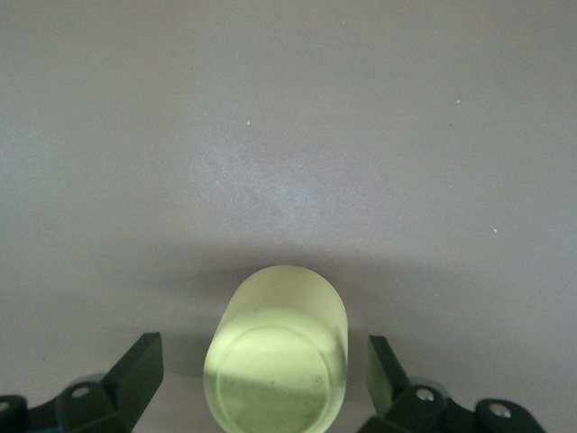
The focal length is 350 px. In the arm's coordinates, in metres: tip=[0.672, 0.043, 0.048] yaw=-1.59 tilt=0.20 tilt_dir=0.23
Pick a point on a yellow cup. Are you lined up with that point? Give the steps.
Yellow cup: at (275, 363)
Spot straight below the gripper: (267, 344)
Offset right in the image: about 0.006 m
Offset up in the image: about 0.002 m
Image right, in the arm's axes = (cos(yaw), sin(yaw)) = (cos(-1.59), sin(-1.59)) = (-0.019, -1.000)
Image up, in the arm's axes = (-sin(yaw), cos(yaw)) = (1.000, -0.019)
Move = offset right * image right + offset up * image up = 0.006 * (-0.019, -1.000) + 0.002 * (1.000, -0.019) = (0.002, -0.006) m
New position = tip + move = (0.672, 0.043) + (0.002, -0.006) = (0.674, 0.037) m
Length of the move = sqrt(0.002^2 + (-0.006)^2) = 0.006 m
Lined up (within 0.02 m)? 0.006 < 0.02, so yes
